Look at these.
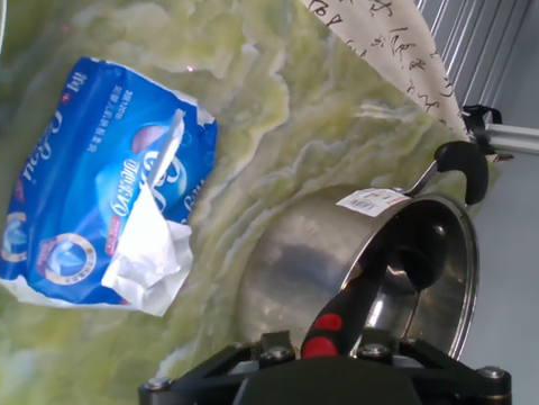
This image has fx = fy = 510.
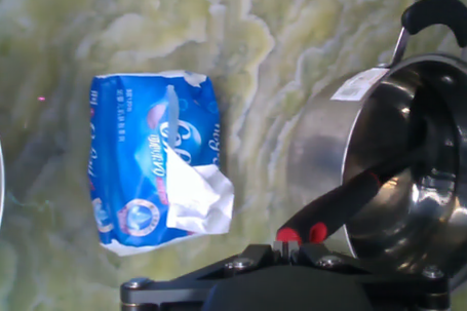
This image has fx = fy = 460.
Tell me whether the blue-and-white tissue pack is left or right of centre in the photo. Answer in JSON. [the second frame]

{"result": "left"}

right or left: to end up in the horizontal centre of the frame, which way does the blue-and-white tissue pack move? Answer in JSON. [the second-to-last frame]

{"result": "right"}

